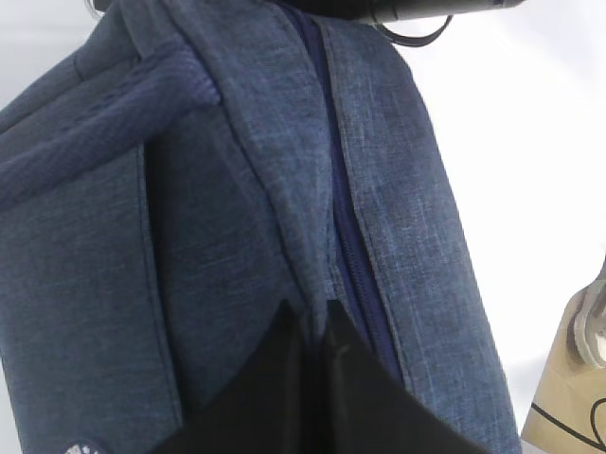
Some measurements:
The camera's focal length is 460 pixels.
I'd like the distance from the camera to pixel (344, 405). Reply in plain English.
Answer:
Pixel (344, 405) is at a depth of 7.3 centimeters.
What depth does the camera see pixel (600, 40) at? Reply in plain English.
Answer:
From where the picture was taken, pixel (600, 40) is about 51.9 centimeters away.
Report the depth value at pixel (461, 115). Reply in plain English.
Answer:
The camera is separated from pixel (461, 115) by 41.3 centimeters.
